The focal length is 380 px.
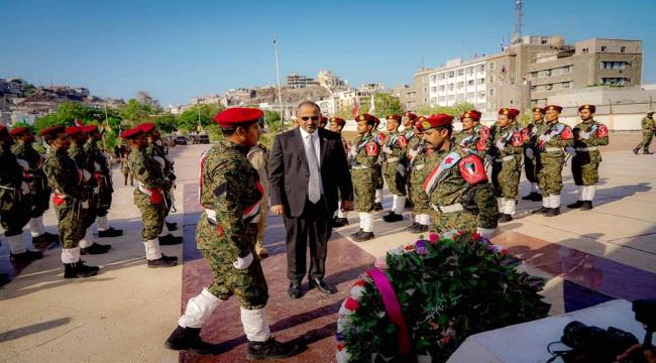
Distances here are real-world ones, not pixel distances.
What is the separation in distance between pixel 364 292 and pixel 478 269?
77cm

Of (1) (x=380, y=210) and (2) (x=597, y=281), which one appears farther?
(1) (x=380, y=210)

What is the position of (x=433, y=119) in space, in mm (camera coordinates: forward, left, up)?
(3652, -1010, 595)

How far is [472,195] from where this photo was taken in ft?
11.5

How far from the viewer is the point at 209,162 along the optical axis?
293 centimetres

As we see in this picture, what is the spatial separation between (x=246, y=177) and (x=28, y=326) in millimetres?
2936

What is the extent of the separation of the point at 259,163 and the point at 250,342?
9.66 ft

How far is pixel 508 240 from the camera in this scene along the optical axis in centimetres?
586

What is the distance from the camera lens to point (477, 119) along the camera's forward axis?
7465 mm

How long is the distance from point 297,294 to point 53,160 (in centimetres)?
360

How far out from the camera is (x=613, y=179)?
10555 millimetres

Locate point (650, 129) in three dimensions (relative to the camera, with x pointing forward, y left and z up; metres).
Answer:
(15.41, -13.04, 2.10)

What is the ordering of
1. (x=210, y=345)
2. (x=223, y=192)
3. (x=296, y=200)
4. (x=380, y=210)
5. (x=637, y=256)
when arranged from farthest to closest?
(x=380, y=210) > (x=637, y=256) > (x=296, y=200) > (x=210, y=345) > (x=223, y=192)

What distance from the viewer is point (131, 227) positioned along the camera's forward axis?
7.78 metres

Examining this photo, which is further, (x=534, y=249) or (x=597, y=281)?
(x=534, y=249)

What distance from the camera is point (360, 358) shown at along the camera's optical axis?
2.28 metres

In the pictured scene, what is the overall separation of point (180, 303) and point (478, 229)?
3.27m

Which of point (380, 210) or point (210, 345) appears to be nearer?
point (210, 345)

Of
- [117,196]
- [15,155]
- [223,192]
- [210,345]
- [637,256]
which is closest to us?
[223,192]

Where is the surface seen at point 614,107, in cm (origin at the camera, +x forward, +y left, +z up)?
(3625, -2721, 705)

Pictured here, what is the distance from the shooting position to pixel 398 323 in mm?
2252

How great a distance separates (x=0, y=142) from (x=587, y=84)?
75.8 m

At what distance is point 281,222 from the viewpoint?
25.4 feet
